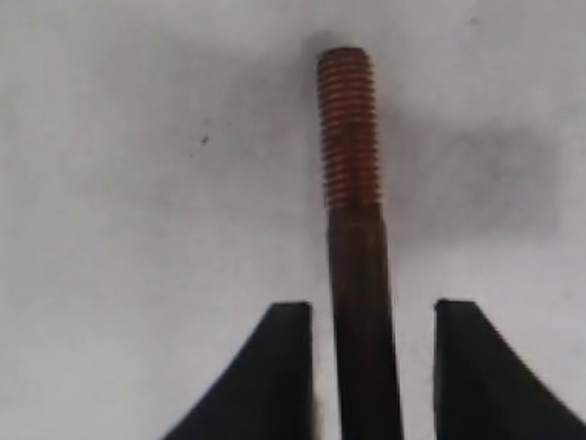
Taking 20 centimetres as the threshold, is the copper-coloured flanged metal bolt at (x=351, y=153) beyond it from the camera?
No
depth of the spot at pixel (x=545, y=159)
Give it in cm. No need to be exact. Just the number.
14
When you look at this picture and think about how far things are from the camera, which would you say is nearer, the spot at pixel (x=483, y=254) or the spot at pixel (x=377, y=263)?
spot at pixel (x=377, y=263)
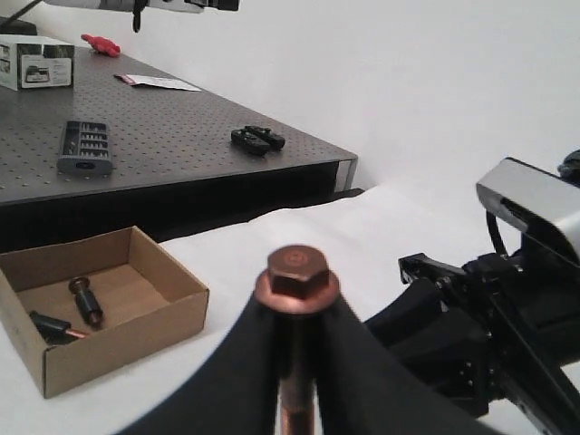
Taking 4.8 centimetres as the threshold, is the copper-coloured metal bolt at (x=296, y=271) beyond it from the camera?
Yes
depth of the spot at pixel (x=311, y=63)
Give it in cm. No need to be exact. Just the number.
104
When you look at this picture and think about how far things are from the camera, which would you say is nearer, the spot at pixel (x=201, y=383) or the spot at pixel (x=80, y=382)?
spot at pixel (x=201, y=383)
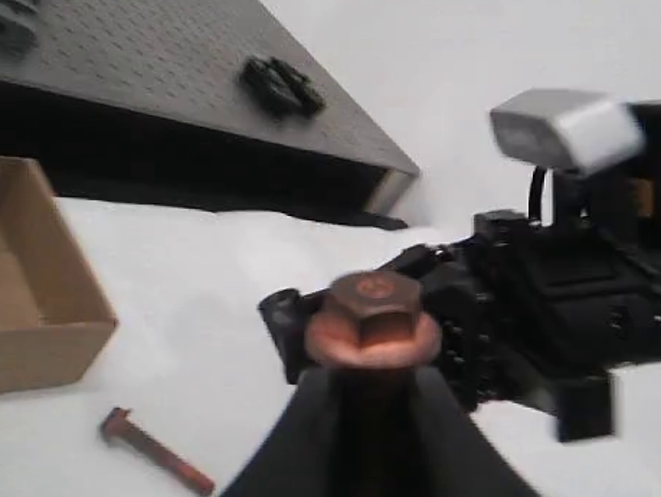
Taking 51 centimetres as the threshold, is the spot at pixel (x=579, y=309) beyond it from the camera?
No
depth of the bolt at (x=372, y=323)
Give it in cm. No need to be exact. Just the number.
10
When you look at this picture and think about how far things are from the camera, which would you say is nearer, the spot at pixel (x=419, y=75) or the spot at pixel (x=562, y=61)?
spot at pixel (x=562, y=61)
